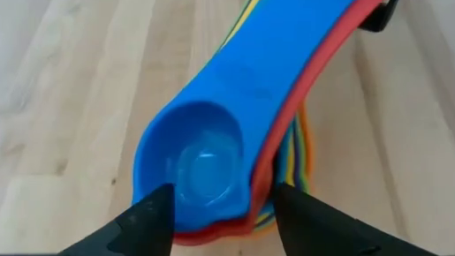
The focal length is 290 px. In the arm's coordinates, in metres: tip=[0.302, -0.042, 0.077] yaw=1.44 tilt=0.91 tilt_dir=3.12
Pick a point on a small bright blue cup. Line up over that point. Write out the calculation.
Small bright blue cup: pixel (196, 174)
Spot straight below the gripper: (235, 248)
Offset right in the picture ≈ -0.011 m
Offset up in the picture ≈ 0.011 m
Picture right, in the arm's axes = (cos(yaw), sin(yaw)) = (cos(1.44), sin(1.44)) = (0.130, 0.991)
Picture up, in the arm's axes = (-sin(yaw), cos(yaw)) = (-0.991, 0.130)
Move = offset right * picture right + offset up * picture up = -0.011 * (0.130, 0.991) + 0.011 * (-0.991, 0.130) = (-0.012, -0.009) m
Target = tip + move = (0.302, -0.042) + (-0.012, -0.009) = (0.290, -0.051) m
Distance to move = sqrt((-0.012)^2 + (-0.009)^2) = 0.015 m
Already lined up (within 0.02 m)? 0.015 < 0.02, so yes
